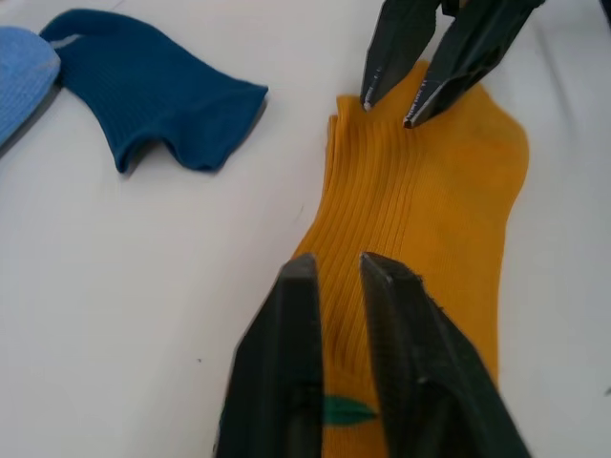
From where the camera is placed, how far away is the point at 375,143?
0.192 metres

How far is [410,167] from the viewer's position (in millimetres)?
182

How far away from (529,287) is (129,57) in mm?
278

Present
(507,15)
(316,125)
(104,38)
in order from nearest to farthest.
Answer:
(507,15)
(316,125)
(104,38)

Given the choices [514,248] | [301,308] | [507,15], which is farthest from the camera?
[514,248]

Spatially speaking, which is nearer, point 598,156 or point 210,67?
point 598,156

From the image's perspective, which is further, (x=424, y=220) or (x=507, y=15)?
(x=424, y=220)

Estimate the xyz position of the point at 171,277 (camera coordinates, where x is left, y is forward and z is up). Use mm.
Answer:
(56, 158, -21)

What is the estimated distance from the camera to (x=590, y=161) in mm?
191

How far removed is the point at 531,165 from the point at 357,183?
0.093 m

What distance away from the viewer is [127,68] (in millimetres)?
253

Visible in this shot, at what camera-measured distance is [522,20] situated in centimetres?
13.6

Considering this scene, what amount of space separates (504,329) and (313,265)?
93 mm

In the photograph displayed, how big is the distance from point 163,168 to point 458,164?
15.0cm

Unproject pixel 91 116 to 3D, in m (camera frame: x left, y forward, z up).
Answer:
(0.133, 0.233, 0.069)

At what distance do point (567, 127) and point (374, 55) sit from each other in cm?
13.9

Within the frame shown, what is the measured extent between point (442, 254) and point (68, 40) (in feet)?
0.982

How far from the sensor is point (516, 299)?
146mm

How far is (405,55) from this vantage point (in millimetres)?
145

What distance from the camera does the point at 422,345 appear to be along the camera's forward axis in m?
0.063

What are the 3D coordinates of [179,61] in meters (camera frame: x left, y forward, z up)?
(0.085, 0.254, 0.112)

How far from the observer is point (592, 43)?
0.260m

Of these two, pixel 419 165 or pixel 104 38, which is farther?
pixel 104 38
